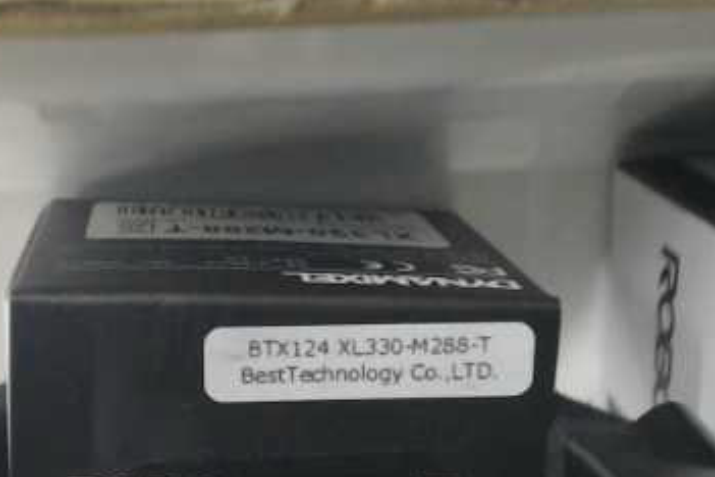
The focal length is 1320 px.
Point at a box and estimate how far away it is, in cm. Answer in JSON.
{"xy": [282, 435], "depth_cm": 14.2}
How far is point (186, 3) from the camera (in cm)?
11.3
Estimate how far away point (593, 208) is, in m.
0.185
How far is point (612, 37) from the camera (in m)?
0.140
